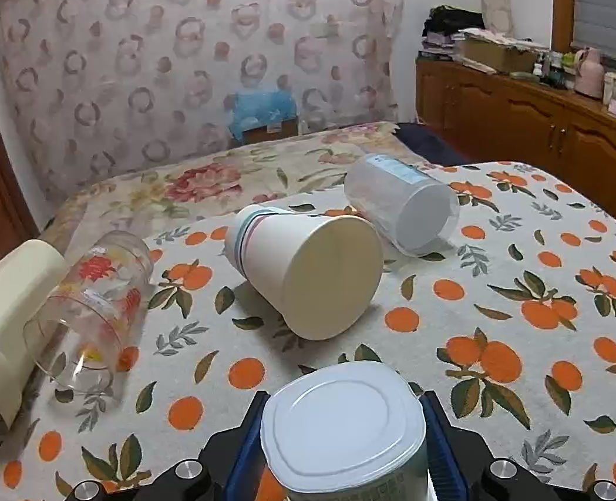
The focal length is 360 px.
Prompt: Is there a wooden sideboard in this image? Yes or no?
Response: Yes

Prompt: Tell me the distance from the viewpoint to point [359, 77].
Response: ~1986 mm

Prompt: Point to the paper cup. Answer n/a if you can't see it.
Response: [307, 275]

Prompt: From the camera, how far is the frosted plastic cup? Answer n/a if you can't see it.
Response: ~232 mm

